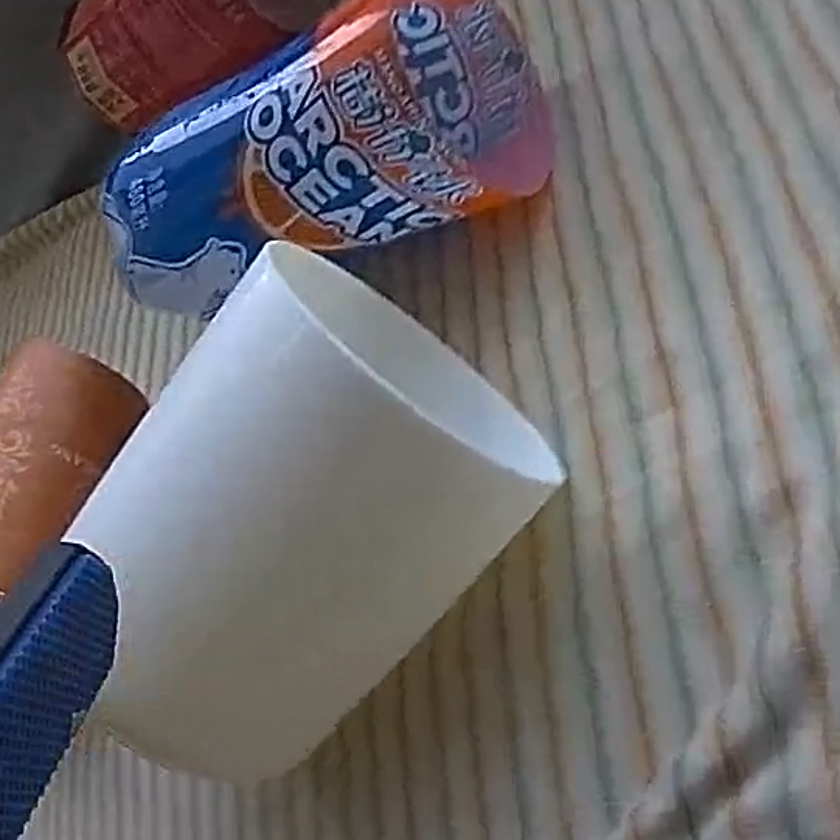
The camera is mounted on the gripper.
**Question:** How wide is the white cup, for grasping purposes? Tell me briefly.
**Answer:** It measures about 6.6 cm.

